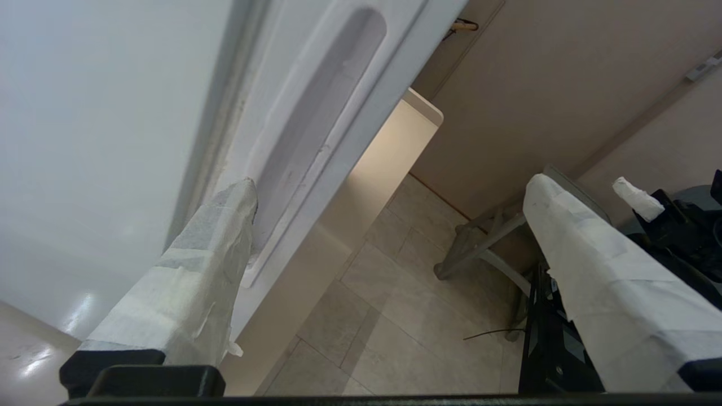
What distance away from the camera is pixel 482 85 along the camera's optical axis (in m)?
1.732

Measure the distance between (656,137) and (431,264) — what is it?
3.693 feet

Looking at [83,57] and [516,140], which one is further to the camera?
[516,140]

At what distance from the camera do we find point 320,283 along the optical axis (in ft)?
1.345

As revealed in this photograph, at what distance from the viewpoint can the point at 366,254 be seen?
64.68 inches

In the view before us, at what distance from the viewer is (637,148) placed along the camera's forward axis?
5.274 feet

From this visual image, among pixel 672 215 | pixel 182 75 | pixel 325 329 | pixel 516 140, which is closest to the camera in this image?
pixel 182 75

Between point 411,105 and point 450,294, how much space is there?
1211 millimetres

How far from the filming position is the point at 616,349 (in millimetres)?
83

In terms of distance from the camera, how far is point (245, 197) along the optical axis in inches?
4.92

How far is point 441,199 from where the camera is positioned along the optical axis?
7.293ft

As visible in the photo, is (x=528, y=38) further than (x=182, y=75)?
Yes

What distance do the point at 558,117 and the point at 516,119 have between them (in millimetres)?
181

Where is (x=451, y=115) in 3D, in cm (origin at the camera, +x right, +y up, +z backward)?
(46.7, 46.2, -186.7)

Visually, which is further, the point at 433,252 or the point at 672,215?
the point at 433,252

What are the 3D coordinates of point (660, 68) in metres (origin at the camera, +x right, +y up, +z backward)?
(1.190, 0.545, -1.436)

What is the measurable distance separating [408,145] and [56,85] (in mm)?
649

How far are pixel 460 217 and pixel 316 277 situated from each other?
1944mm

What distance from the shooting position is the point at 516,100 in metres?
1.710

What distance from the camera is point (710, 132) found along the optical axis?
1467 mm

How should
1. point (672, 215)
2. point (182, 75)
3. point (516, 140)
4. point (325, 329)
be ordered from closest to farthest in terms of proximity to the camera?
point (182, 75)
point (672, 215)
point (325, 329)
point (516, 140)

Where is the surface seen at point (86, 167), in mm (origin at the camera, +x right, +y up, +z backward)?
(-110, 16, -147)

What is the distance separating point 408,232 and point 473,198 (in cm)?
46.9
